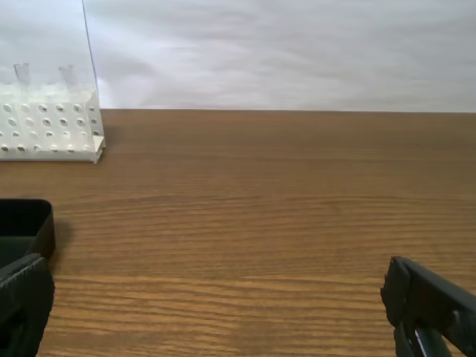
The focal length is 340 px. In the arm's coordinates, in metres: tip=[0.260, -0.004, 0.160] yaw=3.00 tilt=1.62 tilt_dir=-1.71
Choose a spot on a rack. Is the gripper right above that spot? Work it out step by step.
Rack: at (24, 127)
Spot straight below the gripper: below the picture
Error right in the picture: about -0.273 m
Error up in the picture: about 0.319 m
Picture right, in the arm's axes = (cos(yaw), sin(yaw)) = (cos(3.00), sin(3.00)) = (-0.990, 0.141)
Picture up, in the arm's axes = (-sin(yaw), cos(yaw)) = (-0.141, -0.990)
Move = error right * picture right + error up * picture up = -0.273 * (-0.990, 0.141) + 0.319 * (-0.141, -0.990) = (0.225, -0.354) m
New position = tip + move = (0.260, -0.004) + (0.225, -0.354) = (0.485, -0.358) m
Length of the move = sqrt(0.225^2 + (-0.354)^2) = 0.419 m
Lined up (within 0.02 m)? 0.419 >= 0.02, so no
